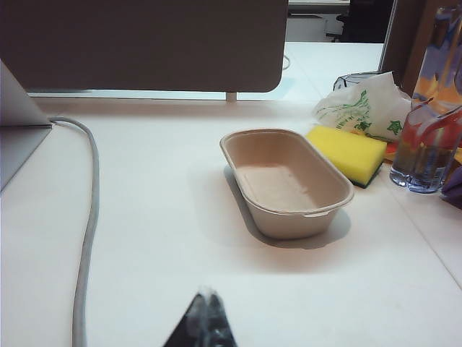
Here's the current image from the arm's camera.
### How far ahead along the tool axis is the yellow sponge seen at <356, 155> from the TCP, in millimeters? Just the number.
309

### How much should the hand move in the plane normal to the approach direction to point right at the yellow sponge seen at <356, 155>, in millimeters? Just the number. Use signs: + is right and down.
[+157, +118]

